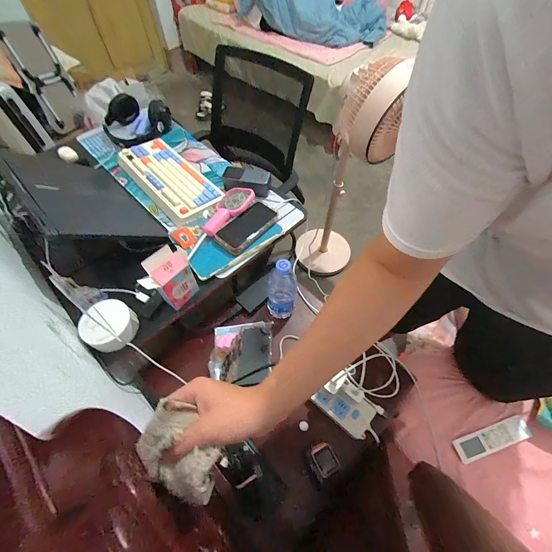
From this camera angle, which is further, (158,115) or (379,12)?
(379,12)

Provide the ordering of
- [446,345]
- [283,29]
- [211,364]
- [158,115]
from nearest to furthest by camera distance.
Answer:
[211,364]
[446,345]
[158,115]
[283,29]

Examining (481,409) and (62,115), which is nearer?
(481,409)

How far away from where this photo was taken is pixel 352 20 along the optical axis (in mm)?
1876

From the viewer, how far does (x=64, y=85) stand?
1597 millimetres

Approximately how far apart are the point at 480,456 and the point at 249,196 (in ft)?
2.672

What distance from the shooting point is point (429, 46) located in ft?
0.622

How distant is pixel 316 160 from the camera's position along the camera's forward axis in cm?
188.5

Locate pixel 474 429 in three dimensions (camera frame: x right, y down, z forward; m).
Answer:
(0.474, 0.366, 0.661)

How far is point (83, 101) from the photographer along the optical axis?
172.0 centimetres

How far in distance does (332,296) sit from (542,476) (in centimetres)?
71.7

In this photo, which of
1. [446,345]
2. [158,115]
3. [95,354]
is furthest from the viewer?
[158,115]

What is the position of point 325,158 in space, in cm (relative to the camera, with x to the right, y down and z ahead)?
(33.9, -80.7, 190.9)

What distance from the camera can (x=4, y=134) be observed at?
1.501 m

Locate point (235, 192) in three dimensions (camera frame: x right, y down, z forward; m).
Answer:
(-0.107, -0.218, 0.726)

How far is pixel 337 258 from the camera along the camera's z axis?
152.8 cm

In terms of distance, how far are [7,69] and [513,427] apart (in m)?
2.409

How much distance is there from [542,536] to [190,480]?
76.3 centimetres

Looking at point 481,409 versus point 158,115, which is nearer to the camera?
point 481,409

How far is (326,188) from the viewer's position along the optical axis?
77.21 inches

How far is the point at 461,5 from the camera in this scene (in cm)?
16.0

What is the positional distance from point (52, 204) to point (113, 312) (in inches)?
12.27

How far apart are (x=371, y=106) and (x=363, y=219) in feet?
3.824
